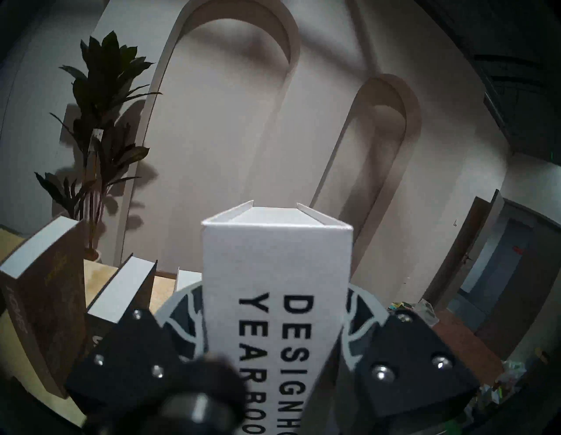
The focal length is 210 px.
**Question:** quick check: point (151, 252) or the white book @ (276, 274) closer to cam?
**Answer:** the white book @ (276, 274)

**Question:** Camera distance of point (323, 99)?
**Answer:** ~1.43 m

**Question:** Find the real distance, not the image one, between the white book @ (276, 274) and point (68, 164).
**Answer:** ~1.70 m

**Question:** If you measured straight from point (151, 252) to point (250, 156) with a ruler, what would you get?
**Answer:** ~1.12 m

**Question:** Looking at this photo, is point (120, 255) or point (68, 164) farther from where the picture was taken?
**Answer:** point (120, 255)

